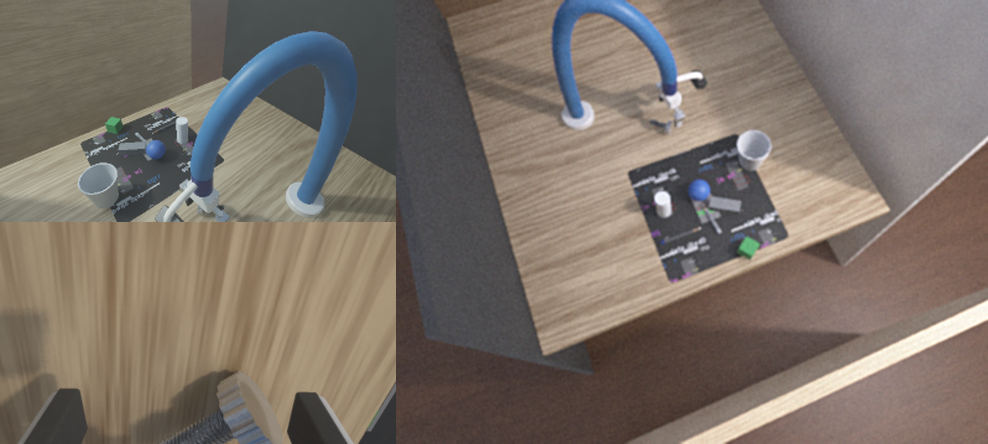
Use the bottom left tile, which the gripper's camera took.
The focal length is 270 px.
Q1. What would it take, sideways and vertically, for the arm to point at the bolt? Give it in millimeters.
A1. right 13 millimetres; down 29 millimetres

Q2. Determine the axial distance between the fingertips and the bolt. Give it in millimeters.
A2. approximately 16 millimetres

